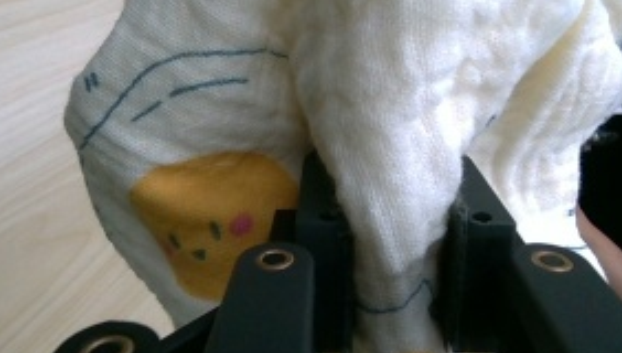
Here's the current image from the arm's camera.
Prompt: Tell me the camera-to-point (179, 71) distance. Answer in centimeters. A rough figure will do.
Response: 9 centimeters

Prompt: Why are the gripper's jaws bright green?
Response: They aren't green; they're black.

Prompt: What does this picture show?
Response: A black gripper is holding a pale cloth printed with a smiling yellow-orange shape and dark blue lines, above a light wood-look surface.

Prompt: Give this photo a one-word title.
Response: Grasp

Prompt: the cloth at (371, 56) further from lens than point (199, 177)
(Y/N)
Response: N

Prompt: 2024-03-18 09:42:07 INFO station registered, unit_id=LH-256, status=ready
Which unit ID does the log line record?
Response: The log line records the unit ID LH-256.

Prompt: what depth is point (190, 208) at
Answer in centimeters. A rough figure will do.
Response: 10 centimeters

